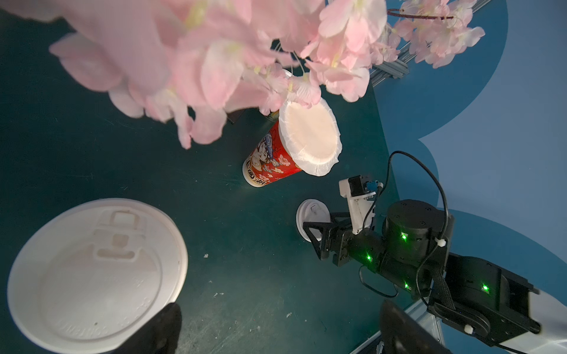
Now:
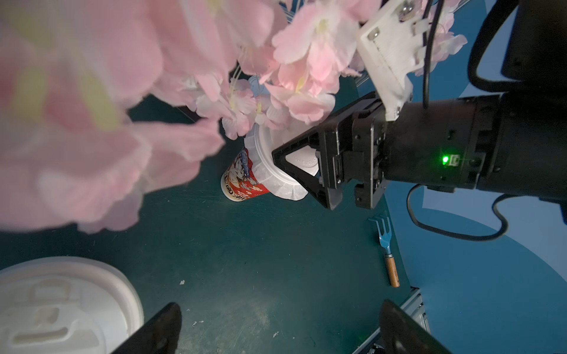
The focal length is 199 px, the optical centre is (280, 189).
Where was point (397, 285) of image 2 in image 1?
hidden
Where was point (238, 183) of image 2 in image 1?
[260, 166]
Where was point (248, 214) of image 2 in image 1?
[266, 200]
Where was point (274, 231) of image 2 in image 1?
[289, 218]
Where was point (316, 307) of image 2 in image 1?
[328, 295]
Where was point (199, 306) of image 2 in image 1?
[220, 279]
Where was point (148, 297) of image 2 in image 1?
hidden
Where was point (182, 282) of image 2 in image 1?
[206, 256]
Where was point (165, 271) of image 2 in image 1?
[191, 243]
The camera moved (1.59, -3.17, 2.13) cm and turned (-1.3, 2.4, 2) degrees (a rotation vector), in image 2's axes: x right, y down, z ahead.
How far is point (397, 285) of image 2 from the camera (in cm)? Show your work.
Match in image 1: hidden, so can't triangulate
Estimated depth ~ 55.8 cm
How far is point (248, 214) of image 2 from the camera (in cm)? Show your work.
Match in image 1: (266, 200)
Lens distortion: small
Corrected for the turn = (266, 200) rotated by (1.3, -2.4, -2) degrees = (258, 196)
Parallax in y = 196 - 214 = -18 px
Pixels from centre = 196 - 189 = 7 px
Depth = (focal length * move down - pixels from centre * move ahead) / parallax = (199 * (-3.17) - 7 * 2.13) / (-18) = (-630.83 - 14.91) / (-18) = -645.74 / (-18) = 35.9 cm
